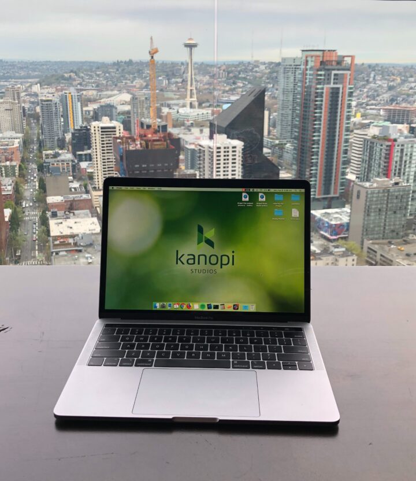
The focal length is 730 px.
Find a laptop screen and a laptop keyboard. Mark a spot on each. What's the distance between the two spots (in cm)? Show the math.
Laptop screen: pixel (205, 250), depth ~ 99.6 cm
Laptop keyboard: pixel (202, 348), depth ~ 92.2 cm
Difference in the image plane ~ 12.4 cm
Depth difference = 99.6 - 92.2 = 7.4 cm
Straight-line distance = sqrt(difference in the image plane**2 + depth difference**2) = sqrt(12.4**2 + 7.4**2) = 14.4 cm
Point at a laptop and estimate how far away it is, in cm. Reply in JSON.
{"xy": [201, 307], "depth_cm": 98.7}
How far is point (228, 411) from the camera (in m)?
0.818
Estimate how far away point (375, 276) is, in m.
1.188
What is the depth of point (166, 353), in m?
0.912
